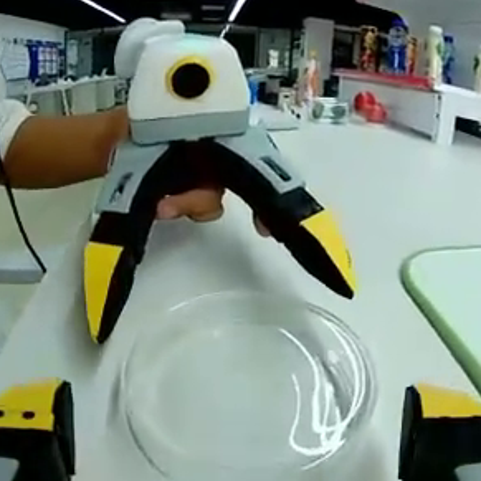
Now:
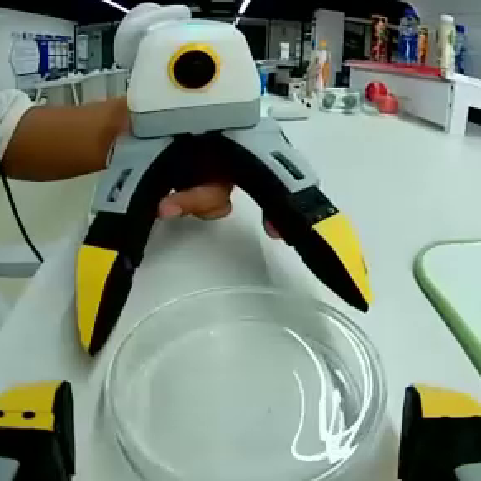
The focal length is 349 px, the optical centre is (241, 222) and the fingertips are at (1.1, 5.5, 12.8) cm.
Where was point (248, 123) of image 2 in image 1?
[239, 130]
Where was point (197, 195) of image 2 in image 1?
[191, 199]
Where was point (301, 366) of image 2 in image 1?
[297, 364]
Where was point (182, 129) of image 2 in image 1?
[178, 136]
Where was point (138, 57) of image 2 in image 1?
[137, 68]
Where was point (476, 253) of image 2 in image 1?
[462, 260]
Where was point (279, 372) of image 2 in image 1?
[276, 370]
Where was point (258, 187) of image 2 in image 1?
[249, 189]
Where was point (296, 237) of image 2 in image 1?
[285, 233]
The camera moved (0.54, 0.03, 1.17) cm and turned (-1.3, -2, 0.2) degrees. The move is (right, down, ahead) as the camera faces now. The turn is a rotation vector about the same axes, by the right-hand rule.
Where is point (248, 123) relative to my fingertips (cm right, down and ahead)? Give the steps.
In image 1: (239, 130)
Lens distortion: small
Corrected for the turn = (239, 130) rotated by (1.3, 2, -0.2) degrees = (251, 121)
Parallax in x = 251 - 248 = 3 px, too small to triangulate
Depth by eye ≈ 20.3 cm
Right of the camera ≈ 0.4 cm
Down from the camera ≈ -6.0 cm
From the fingertips = (right, down, depth) - fingertips = (0.4, -6.0, 20.3) - (1.1, 5.5, 12.8) = (-0.7, -11.5, 7.5) cm
Between the fingers? no
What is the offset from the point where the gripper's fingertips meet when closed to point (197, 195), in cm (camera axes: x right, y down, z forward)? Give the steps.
In image 1: (191, 199)
Lens distortion: small
Corrected for the turn = (191, 199) rotated by (1.3, 2, -0.2) degrees = (203, 191)
Parallax in x = 203 - 197 = 6 px, too small to triangulate
Depth by eye ≈ 22.4 cm
Right of the camera = (x - centre x) × depth / focal length = (197 - 241) × 22.4 / 349 = -2.8 cm
Down from the camera = (y - centre y) × depth / focal length = (195 - 222) × 22.4 / 349 = -1.7 cm
From the fingertips = (right, down, depth) - fingertips = (-2.8, -1.7, 22.4) - (1.1, 5.5, 12.8) = (-3.9, -7.2, 9.6) cm
Between the fingers? no
